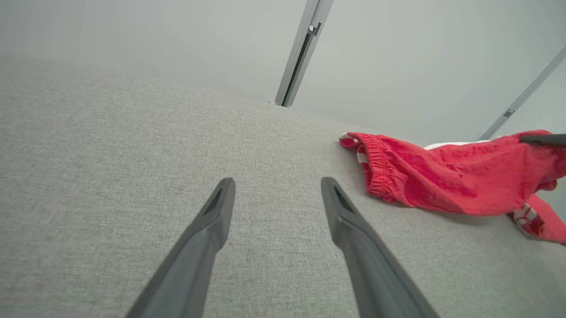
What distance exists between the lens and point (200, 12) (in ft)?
1.848

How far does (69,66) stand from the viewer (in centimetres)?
28.9

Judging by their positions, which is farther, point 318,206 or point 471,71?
point 471,71

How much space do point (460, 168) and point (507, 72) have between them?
0.908 m

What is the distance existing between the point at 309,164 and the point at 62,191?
230 mm

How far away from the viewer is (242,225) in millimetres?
176

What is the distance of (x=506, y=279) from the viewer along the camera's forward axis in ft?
0.788

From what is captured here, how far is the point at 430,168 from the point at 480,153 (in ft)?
0.410

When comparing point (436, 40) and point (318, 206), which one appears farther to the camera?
point (436, 40)

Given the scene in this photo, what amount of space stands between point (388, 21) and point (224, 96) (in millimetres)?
613

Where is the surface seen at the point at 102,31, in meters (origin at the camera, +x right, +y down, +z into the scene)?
(-0.486, -0.370, 0.551)

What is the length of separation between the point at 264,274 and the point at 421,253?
170 mm

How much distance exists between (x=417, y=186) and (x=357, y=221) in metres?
0.237

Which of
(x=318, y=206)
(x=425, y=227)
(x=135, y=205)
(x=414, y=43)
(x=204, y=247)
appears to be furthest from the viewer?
(x=414, y=43)

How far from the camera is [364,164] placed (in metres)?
0.300

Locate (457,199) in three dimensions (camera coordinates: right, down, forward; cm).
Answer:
(23.0, 4.1, 27.8)

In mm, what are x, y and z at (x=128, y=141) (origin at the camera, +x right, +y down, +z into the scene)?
(-150, -26, 205)

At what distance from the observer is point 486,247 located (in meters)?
0.272

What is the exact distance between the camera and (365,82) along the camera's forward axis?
77.3 cm

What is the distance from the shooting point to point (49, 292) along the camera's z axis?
107 mm

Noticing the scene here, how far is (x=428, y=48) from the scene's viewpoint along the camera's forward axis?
2.373 feet

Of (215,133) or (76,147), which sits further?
(215,133)

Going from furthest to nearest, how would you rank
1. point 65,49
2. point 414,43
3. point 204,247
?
1. point 414,43
2. point 65,49
3. point 204,247
